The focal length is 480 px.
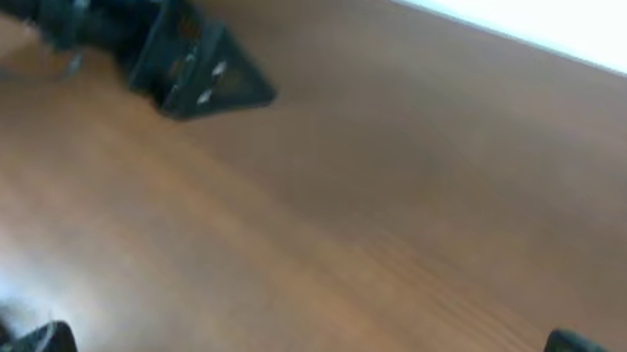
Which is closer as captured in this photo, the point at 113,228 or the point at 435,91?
the point at 113,228

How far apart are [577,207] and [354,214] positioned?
0.244 m

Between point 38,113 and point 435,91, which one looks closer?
point 435,91

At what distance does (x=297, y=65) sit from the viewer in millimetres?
740

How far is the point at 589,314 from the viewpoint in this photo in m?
0.447

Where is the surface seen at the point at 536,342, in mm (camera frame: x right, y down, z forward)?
(207, 155, 437)

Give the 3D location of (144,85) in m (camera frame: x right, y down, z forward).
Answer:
(-0.105, -0.056, 0.298)

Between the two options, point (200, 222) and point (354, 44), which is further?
point (354, 44)

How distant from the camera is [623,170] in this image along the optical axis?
539 millimetres

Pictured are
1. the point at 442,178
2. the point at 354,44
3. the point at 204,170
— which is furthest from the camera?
the point at 354,44

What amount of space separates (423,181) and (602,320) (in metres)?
0.230

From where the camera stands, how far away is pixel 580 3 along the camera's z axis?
615 mm

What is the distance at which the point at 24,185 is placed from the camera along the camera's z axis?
25.95 inches

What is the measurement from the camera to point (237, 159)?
633 millimetres

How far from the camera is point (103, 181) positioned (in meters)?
0.644

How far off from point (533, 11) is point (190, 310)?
59.9 cm

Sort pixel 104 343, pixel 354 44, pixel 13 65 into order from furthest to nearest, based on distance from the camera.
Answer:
pixel 13 65 > pixel 354 44 > pixel 104 343

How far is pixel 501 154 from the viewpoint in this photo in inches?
22.73

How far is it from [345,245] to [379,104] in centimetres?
22.5

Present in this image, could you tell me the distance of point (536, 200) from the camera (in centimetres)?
53.1

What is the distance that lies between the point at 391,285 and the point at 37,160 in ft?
1.759

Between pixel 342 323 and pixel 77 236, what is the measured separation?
352 mm

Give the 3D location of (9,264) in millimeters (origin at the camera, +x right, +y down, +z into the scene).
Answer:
(-372, 109, 578)
